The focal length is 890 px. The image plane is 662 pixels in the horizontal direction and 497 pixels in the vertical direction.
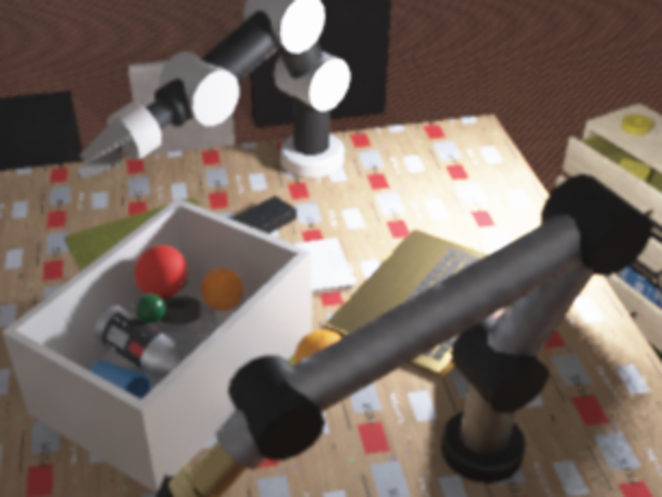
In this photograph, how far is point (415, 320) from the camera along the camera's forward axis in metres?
1.01

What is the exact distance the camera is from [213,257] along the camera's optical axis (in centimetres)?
144.4

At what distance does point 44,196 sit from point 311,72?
58.2 centimetres

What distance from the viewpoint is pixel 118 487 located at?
1.19 meters

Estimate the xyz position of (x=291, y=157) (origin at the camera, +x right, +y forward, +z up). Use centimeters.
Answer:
(-7.9, 178.6, 18.1)

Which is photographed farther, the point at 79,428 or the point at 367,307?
the point at 367,307

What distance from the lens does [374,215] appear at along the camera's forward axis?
169.0cm

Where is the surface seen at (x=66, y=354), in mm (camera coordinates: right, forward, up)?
(-398, 1299, -159)

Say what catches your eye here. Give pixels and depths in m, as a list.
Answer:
- bottle (137, 341): 1.239 m

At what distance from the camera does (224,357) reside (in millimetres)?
1209

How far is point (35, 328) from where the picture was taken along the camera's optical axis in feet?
4.00

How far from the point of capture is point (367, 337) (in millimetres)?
1006

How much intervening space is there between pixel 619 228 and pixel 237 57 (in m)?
0.77

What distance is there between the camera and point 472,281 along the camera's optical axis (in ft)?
3.34

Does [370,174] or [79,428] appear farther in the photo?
[370,174]

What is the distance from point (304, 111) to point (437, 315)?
0.81 meters

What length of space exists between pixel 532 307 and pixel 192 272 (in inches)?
24.97
